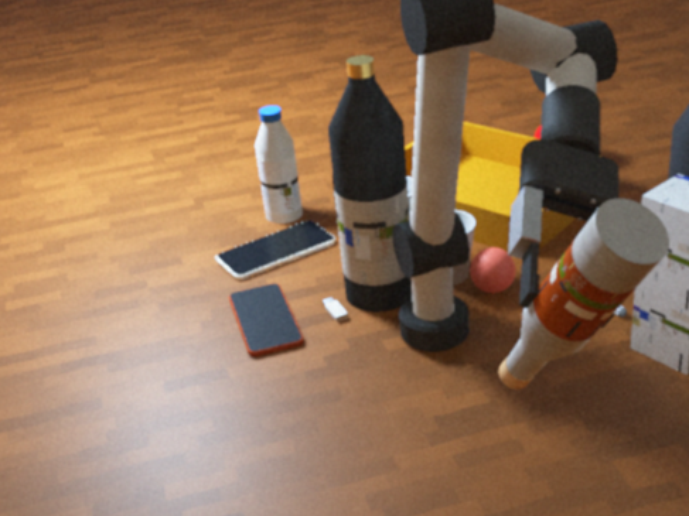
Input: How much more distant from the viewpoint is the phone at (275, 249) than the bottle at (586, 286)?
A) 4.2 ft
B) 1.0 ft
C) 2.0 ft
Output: C
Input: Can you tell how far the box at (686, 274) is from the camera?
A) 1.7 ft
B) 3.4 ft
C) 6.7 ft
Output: B
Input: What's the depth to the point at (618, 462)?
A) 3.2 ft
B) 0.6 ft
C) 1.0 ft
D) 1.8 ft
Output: A
